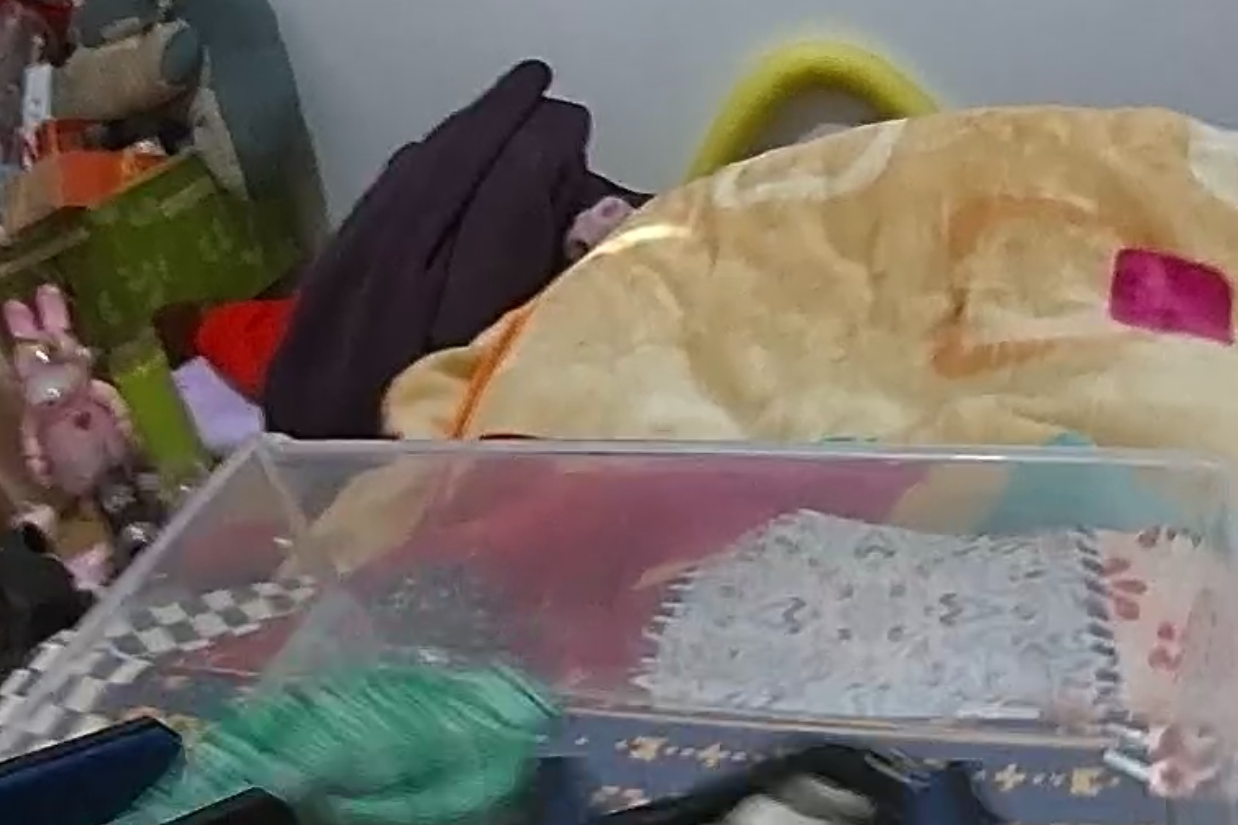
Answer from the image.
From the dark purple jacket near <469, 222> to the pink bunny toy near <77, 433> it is 52 cm.
